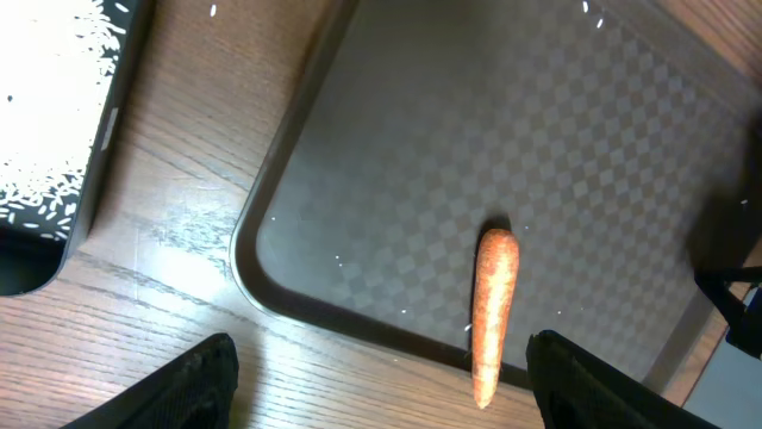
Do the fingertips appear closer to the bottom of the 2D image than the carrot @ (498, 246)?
Yes.

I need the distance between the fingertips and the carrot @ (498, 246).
My estimate: 202 mm.

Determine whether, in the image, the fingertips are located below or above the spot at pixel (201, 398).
The fingertips appear above the spot at pixel (201, 398) in the image.

